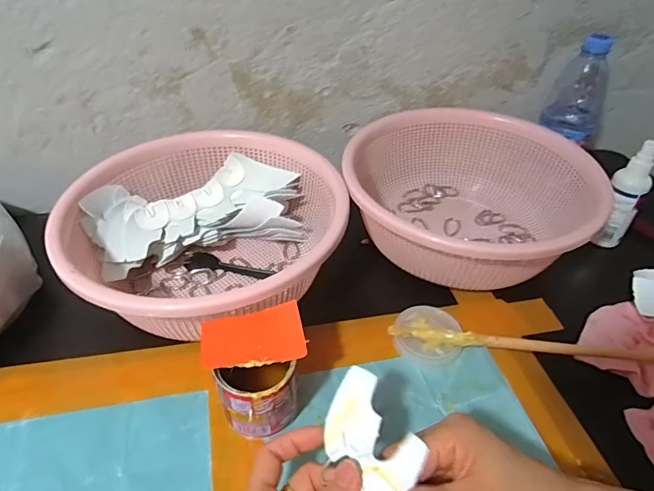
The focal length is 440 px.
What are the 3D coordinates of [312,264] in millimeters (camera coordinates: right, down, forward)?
(-13, 17, 395)

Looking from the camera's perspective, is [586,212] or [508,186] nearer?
[586,212]

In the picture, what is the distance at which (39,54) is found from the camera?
0.48 metres

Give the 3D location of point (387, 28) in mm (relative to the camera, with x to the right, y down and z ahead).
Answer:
(73, -265, 538)

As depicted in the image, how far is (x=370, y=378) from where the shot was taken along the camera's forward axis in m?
0.31

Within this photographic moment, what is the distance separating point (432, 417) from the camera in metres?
0.38

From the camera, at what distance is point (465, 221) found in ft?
1.87

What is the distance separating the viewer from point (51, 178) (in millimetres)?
564

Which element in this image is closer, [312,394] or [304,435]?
[304,435]

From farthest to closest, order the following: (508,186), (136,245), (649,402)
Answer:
(508,186) > (136,245) > (649,402)

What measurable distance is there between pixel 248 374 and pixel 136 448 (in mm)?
121

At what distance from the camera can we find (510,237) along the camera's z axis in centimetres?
54.1

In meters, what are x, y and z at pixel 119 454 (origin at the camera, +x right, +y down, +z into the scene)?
(-0.167, 0.167, 0.353)

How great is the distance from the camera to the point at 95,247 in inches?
17.92

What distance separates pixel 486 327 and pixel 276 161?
0.30 metres

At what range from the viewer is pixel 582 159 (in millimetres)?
501

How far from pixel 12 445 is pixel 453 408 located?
0.37 meters

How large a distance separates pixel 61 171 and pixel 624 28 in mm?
768

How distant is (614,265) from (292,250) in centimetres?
39.5

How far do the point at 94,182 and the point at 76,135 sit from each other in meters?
0.14

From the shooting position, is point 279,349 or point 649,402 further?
point 649,402

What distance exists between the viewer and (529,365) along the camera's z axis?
0.41 m

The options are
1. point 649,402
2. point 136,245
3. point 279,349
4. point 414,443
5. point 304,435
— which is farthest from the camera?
point 136,245
